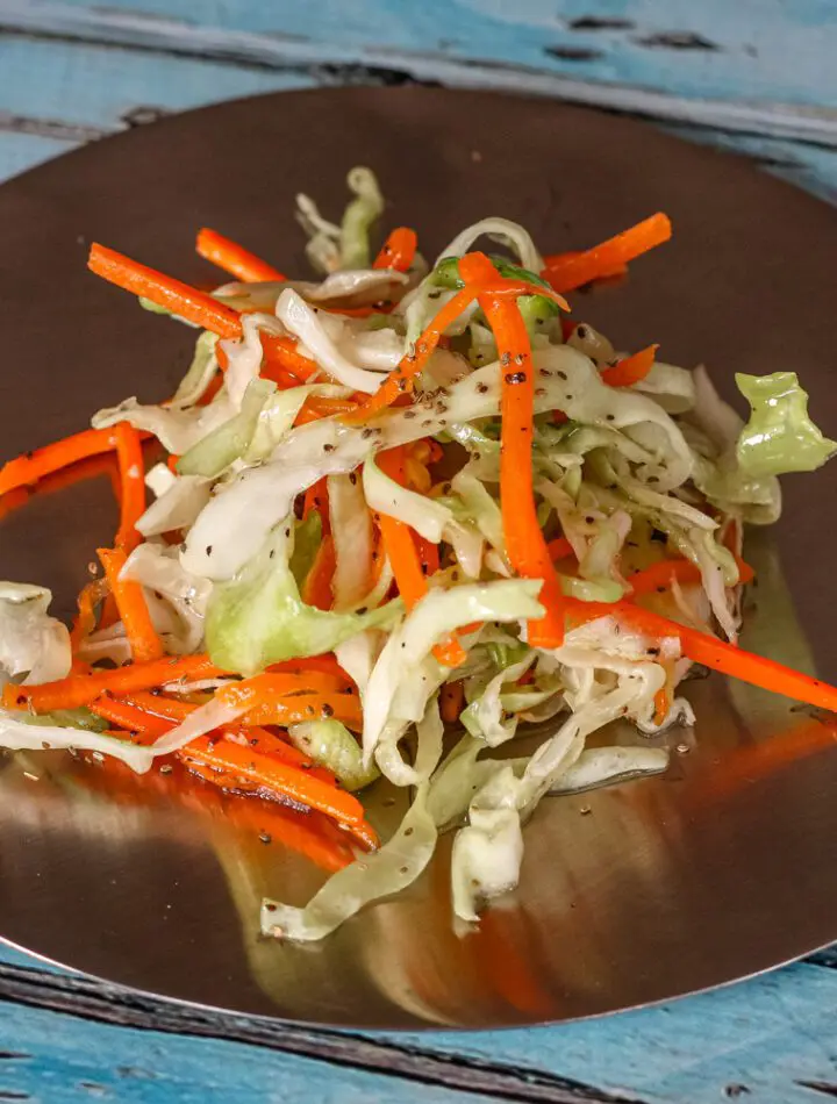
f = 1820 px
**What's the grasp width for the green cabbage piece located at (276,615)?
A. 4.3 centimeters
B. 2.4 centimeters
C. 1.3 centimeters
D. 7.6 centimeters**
B

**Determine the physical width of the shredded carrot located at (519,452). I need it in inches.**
0.2 inches

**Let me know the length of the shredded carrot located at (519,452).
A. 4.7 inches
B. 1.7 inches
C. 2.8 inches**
C

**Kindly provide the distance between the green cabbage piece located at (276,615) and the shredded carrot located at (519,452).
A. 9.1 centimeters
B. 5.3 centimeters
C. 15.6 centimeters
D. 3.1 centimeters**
B

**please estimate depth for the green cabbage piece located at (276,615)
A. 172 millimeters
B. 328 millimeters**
B

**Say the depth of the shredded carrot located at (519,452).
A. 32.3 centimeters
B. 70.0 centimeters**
A

